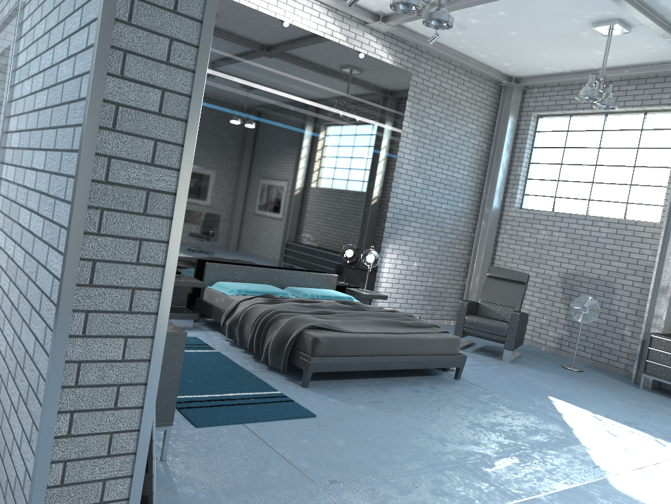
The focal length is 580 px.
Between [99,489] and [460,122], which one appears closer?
[99,489]

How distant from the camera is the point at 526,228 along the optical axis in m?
8.91

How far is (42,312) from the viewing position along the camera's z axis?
1.74m

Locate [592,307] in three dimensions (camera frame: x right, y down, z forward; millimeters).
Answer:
(3198, 690, 7244)

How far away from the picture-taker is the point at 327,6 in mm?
7143

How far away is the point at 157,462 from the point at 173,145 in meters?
1.94

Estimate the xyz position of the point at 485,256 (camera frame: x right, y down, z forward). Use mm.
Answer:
(2370, 77, 9159)

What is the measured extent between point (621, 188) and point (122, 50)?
25.8ft

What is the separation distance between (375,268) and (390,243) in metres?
0.53

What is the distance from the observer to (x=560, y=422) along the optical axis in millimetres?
4911

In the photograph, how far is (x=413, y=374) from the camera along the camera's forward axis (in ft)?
18.8

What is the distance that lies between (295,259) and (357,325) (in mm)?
2093

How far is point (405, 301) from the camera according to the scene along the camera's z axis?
28.5 ft

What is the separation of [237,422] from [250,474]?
0.68 m

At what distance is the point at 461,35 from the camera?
7599 millimetres

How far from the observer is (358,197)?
25.2 ft

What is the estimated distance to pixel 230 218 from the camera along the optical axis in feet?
21.7

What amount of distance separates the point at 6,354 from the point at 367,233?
598 cm

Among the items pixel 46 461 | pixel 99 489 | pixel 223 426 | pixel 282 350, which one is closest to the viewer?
pixel 46 461

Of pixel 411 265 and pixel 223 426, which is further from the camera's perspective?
pixel 411 265

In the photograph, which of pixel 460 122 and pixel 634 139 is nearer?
pixel 634 139

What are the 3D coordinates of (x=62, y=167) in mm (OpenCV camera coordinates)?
(-807, -249, 1718)

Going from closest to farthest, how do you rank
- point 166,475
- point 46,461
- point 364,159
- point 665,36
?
point 46,461
point 166,475
point 665,36
point 364,159
